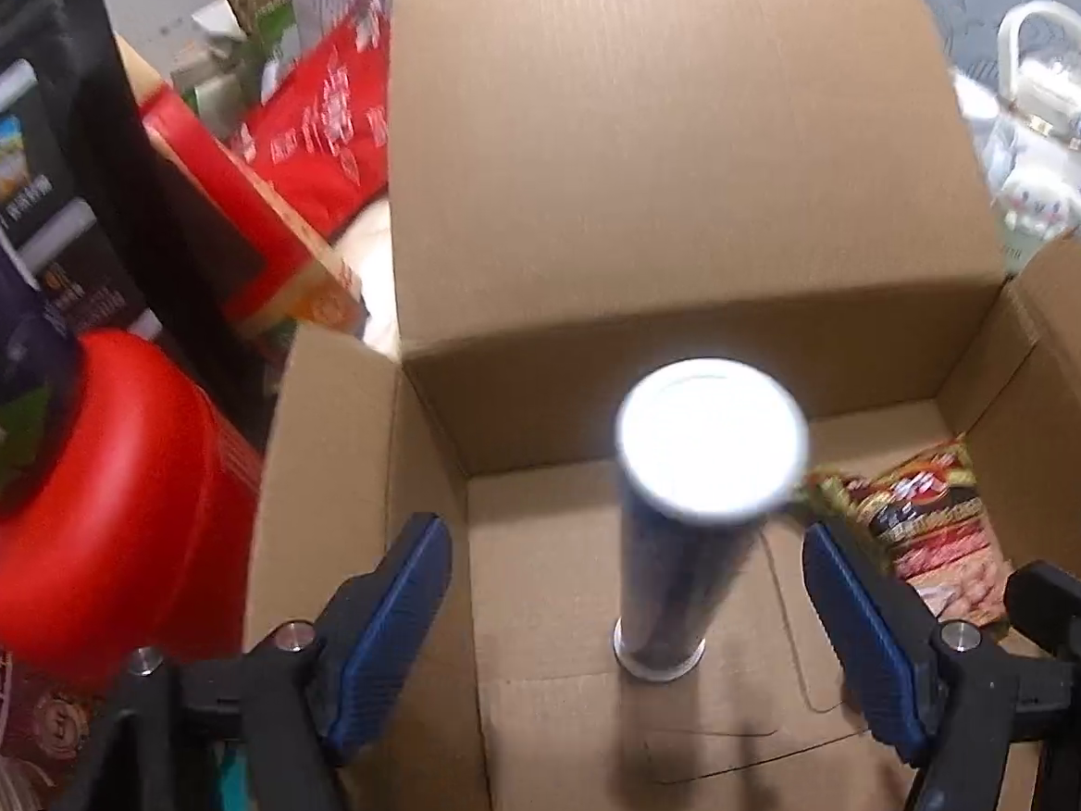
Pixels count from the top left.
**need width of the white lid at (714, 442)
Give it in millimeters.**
To grasp the white lid at (714, 442), the gripper must open about 28mm.

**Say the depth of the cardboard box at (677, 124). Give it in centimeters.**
In this image, the depth of the cardboard box at (677, 124) is roughly 18.0cm.

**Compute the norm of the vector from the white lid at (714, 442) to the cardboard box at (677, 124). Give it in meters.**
In the real scene, the white lid at (714, 442) and the cardboard box at (677, 124) are separated by 0.137m, point to point.

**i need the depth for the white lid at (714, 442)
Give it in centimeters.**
The white lid at (714, 442) sits 8.1cm from the camera.

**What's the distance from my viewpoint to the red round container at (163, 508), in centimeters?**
The red round container at (163, 508) is at a depth of 9.3cm.

